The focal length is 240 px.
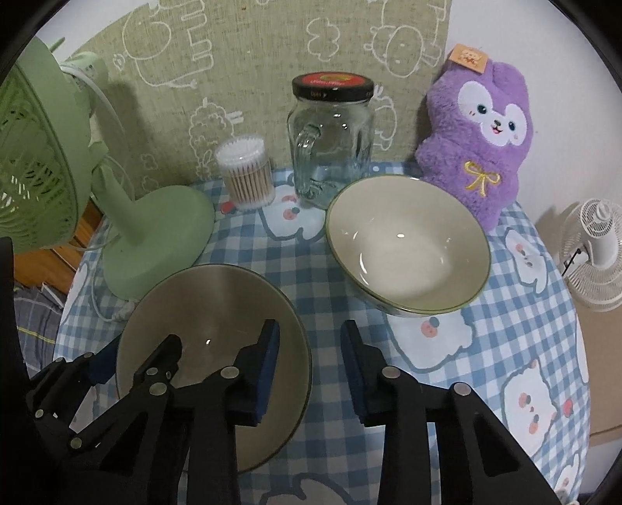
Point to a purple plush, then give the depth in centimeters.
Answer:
(478, 128), 16.3 centimeters

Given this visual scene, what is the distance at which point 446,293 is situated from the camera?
0.153 metres

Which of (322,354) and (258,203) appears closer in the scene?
(322,354)

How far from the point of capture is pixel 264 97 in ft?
0.715

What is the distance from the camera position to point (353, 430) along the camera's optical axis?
0.144 m

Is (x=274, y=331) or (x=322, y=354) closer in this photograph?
(x=274, y=331)

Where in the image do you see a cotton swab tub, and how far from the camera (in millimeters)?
[246, 177], 227 millimeters

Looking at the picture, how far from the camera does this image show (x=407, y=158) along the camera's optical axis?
0.295 meters

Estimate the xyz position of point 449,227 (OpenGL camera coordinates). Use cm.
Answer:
(11.7, 3.3, -17.4)

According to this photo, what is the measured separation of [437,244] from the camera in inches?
7.24

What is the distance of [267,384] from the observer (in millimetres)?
81

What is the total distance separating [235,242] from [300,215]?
0.075 meters

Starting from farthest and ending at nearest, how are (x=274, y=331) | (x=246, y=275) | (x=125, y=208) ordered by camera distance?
(x=125, y=208) → (x=246, y=275) → (x=274, y=331)

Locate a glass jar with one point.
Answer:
[331, 140]

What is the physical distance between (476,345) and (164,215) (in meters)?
0.356

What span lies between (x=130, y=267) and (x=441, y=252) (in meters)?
0.309

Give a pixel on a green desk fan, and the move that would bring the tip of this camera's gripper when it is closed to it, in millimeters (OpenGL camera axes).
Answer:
[155, 237], offset (-173, 70, -98)

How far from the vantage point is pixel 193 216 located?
243 millimetres

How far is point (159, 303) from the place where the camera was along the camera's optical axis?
0.449 ft

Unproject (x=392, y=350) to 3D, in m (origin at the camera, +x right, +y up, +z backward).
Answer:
(0.067, -0.067, -0.175)

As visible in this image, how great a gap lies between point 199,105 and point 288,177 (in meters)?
0.149

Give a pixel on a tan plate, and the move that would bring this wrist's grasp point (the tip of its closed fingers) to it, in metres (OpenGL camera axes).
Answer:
[210,303], offset (-0.068, 0.012, -0.022)

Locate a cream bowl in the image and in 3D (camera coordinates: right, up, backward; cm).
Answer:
[404, 248], at (8.1, 1.5, -19.3)
